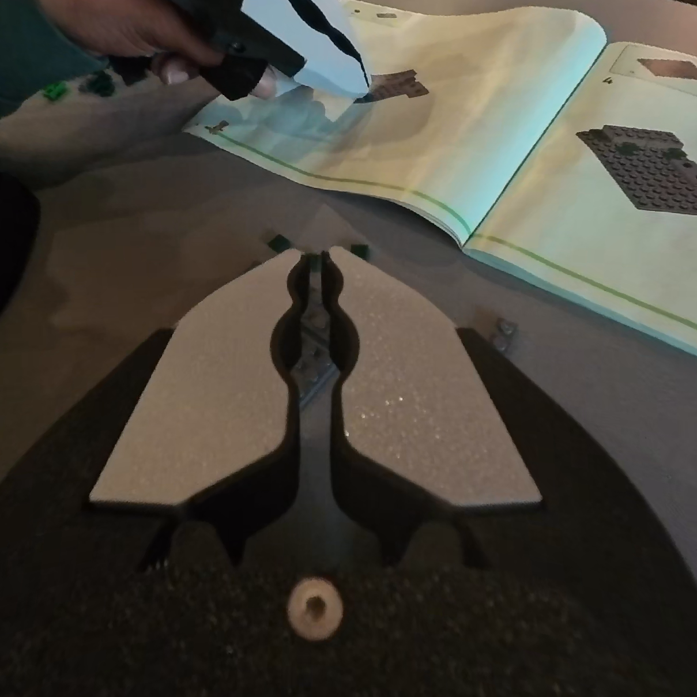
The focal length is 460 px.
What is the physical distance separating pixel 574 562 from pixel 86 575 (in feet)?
0.195

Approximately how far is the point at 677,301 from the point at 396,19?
0.816 feet

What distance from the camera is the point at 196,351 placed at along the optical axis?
89mm

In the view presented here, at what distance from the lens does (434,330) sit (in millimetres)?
97

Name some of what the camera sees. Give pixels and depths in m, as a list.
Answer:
- instruction booklet (511,148): 0.217 m

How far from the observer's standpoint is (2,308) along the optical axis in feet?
0.711

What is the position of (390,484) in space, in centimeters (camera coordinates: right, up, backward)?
(0.6, -1.9, -7.1)

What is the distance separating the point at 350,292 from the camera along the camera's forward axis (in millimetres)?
106

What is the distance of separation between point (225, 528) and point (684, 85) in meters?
0.301

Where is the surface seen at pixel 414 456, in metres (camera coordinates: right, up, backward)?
(0.010, -0.015, -0.074)

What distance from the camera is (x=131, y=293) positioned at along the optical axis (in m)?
0.214

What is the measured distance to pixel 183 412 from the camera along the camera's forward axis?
77 mm

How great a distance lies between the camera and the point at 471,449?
0.075 meters

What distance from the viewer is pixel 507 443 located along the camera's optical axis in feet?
0.251
